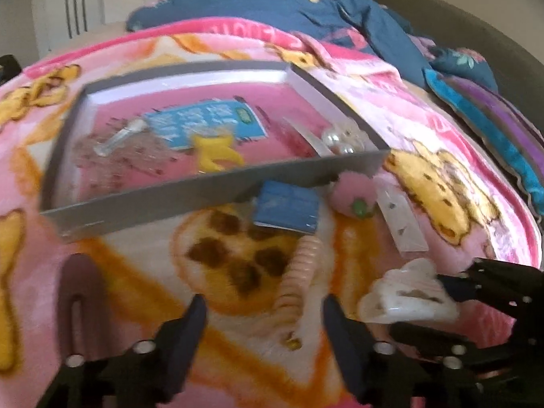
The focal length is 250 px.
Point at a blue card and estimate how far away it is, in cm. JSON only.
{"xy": [287, 205], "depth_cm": 16.5}
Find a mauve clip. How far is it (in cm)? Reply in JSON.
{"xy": [76, 293], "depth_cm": 11.1}
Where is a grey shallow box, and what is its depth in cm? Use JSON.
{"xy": [151, 203], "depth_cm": 15.2}
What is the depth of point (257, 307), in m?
0.144
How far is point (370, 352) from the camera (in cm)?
7.3
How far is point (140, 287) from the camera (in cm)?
13.9
